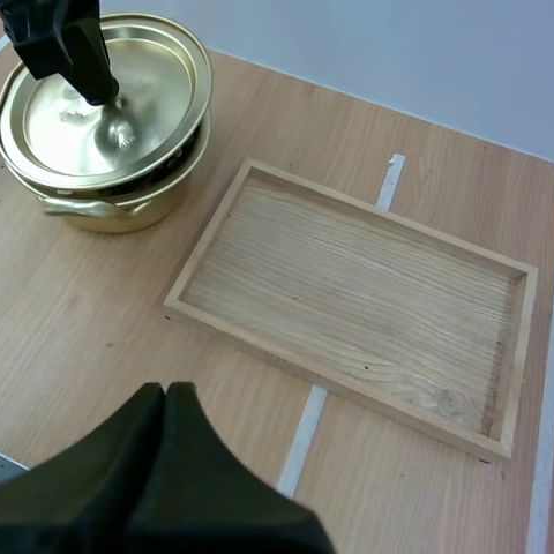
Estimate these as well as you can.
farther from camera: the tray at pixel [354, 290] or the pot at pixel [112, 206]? the tray
